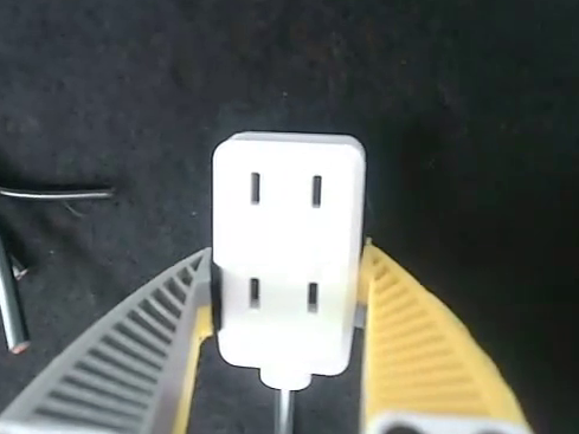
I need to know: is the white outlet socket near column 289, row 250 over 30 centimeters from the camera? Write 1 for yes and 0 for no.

0

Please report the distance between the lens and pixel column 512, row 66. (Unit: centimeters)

About 12.2 centimeters from the camera.

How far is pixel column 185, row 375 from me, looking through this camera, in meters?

It's roughly 0.096 meters from the lens.

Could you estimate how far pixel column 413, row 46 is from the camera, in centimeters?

Pixel column 413, row 46 sits about 12.4 centimeters away.

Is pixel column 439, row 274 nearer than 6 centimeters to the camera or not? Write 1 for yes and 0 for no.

0

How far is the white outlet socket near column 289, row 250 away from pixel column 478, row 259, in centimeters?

Just about 4.9 centimeters.

